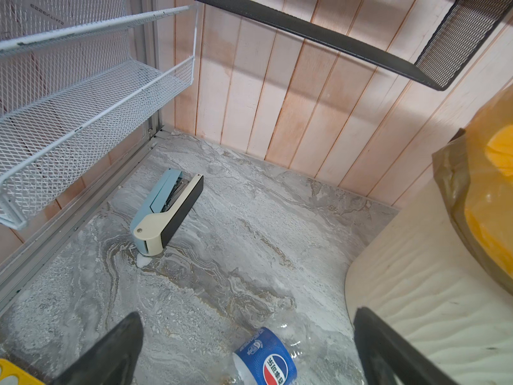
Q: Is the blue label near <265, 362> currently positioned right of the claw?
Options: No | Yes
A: Yes
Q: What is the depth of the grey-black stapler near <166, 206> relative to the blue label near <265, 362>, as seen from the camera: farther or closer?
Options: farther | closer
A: farther
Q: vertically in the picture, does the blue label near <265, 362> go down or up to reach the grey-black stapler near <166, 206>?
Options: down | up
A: up
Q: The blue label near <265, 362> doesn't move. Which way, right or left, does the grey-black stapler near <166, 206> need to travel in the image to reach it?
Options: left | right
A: right
